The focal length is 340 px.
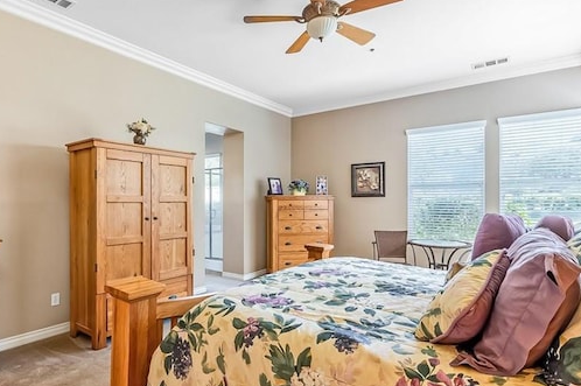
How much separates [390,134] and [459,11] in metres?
2.29

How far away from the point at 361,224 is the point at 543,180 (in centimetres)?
229

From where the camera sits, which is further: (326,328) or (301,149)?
(301,149)

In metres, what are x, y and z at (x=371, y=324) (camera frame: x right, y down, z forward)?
(0.32, 0.52, 1.38)

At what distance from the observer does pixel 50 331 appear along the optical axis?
2.83 metres

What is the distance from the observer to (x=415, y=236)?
5050 mm

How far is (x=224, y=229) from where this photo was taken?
542 cm

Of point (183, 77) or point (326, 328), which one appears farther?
point (183, 77)

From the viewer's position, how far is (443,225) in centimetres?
485

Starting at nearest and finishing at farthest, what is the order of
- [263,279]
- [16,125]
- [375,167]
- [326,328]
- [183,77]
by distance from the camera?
[326,328] < [263,279] < [16,125] < [183,77] < [375,167]

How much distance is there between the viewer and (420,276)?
2.23 m

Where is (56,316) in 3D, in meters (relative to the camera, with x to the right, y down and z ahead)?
(-2.11, 1.11, 2.89)

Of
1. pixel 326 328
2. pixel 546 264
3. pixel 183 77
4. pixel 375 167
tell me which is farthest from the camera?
pixel 375 167

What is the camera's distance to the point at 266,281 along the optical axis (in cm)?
201

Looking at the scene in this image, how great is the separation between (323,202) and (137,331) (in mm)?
4052

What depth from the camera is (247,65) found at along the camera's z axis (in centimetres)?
407

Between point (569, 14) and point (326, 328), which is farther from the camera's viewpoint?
point (569, 14)

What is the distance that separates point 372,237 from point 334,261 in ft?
9.52

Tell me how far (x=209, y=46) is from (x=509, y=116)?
3.66 m

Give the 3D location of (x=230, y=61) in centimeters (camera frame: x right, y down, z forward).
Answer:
(-70, -151, 392)

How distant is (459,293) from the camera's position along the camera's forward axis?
1.23 m

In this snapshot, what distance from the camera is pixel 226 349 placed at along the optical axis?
4.26ft

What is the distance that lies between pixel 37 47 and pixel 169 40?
1146 millimetres
